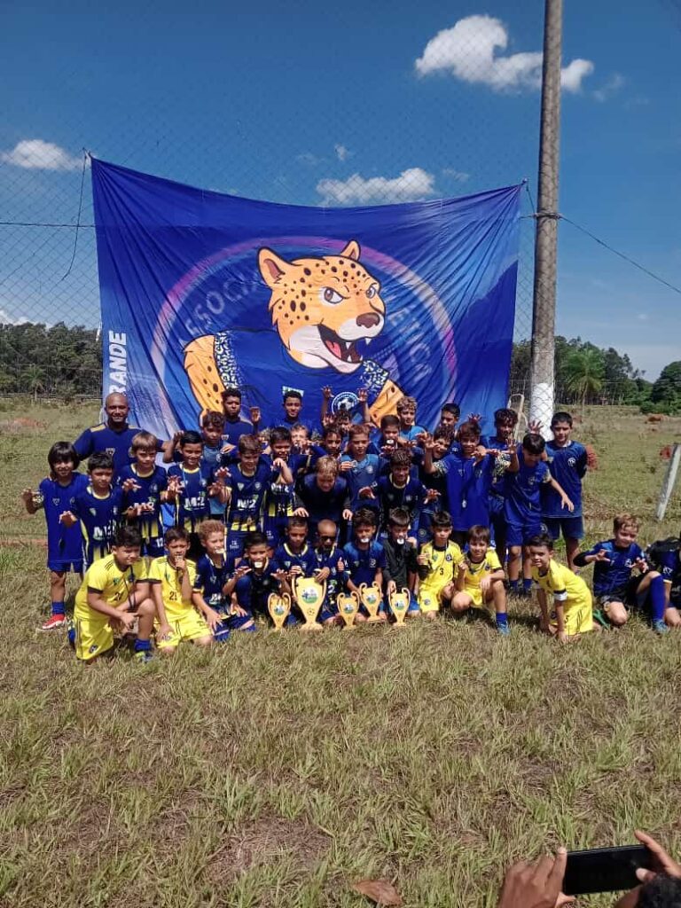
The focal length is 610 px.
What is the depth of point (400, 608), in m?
5.230
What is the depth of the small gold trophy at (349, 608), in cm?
521.1
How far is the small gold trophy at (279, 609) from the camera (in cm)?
509.0
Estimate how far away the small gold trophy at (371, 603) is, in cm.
529.7
